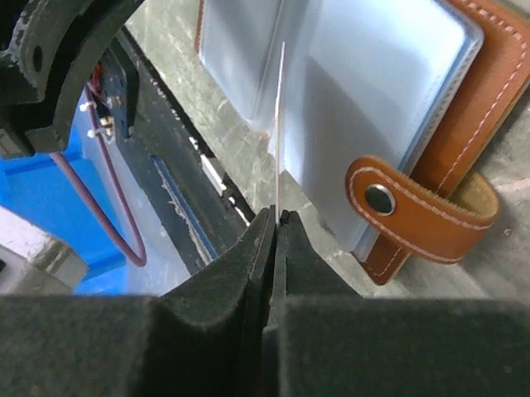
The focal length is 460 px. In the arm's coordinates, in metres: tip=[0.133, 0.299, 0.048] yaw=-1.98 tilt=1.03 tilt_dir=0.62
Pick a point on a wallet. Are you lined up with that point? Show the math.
Wallet: pixel (429, 205)
Where the gripper would land if lowered straight down: (336, 199)
Error right in the image ≈ 0.045 m
Error up in the image ≈ 0.019 m
Image right, in the arm's axes = (cos(yaw), sin(yaw)) = (cos(-1.98), sin(-1.98)) = (-0.398, -0.917)
Image up, in the arm's axes = (-sin(yaw), cos(yaw)) = (0.917, -0.398)
Move = error right · image right + error up · image up = 0.045 · (-0.398, -0.917) + 0.019 · (0.917, -0.398) = (0.000, -0.049) m
Target = tip + move = (0.133, 0.299) + (0.000, -0.049) = (0.133, 0.250) m
Length of the move = √(0.000² + (-0.049)²) = 0.049 m
Lined up (within 0.02 m)? 0.049 ≥ 0.02, so no
